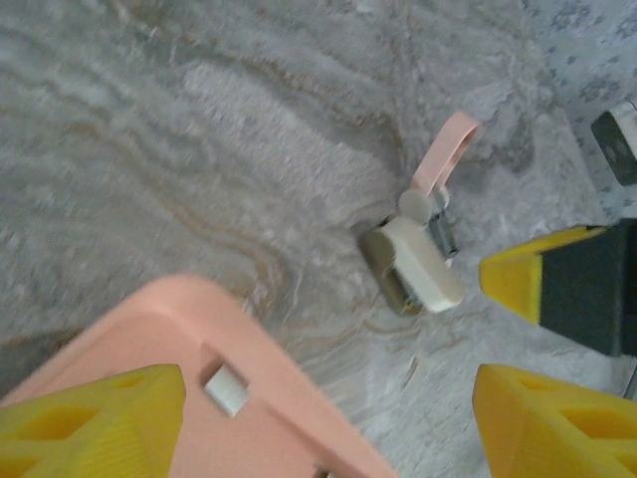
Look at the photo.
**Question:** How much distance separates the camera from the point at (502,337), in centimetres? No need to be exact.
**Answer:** Roughly 32 cm from the viewpoint.

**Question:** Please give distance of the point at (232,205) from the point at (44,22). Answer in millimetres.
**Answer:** I'd say 113 mm.

